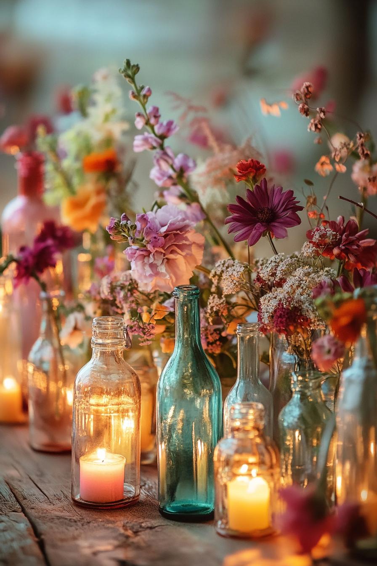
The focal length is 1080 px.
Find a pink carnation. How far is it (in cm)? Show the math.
Pixel: (164, 249)
Edges: (154, 290), (176, 206)
Size in the image = √((176 - 154)² + (290 - 206)²) = 87 px
Real size ≈ 8.8 cm
Distance = focal length · real size / size in the image = 1080 · 8.8 / 87 = 109.2 cm
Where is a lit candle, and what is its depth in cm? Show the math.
Pixel: (248, 504)
Edges: (248, 476), (248, 532)
Size in the image = 532 - 476 = 56 px
Real size ≈ 5.2 cm
Distance = focal length · real size / size in the image = 1080 · 5.2 / 56 = 100.3 cm
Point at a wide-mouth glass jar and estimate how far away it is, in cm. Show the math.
Pixel: (105, 423)
Edges: (104, 508), (109, 316)
Size in the image = √((109 - 104)² + (508 - 316)²) = 192 px
Real size ≈ 20.4 cm
Distance = focal length · real size / size in the image = 1080 · 20.4 / 192 = 114.8 cm
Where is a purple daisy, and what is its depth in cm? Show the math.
Pixel: (263, 213)
Edges: (225, 223), (298, 201)
Size in the image = √((298 - 225)² + (223 - 201)²) = 76 px
Real size ≈ 7.6 cm
Distance = focal length · real size / size in the image = 1080 · 7.6 / 76 = 108.0 cm
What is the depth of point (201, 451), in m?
1.09
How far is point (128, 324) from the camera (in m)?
1.18
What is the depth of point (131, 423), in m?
1.16
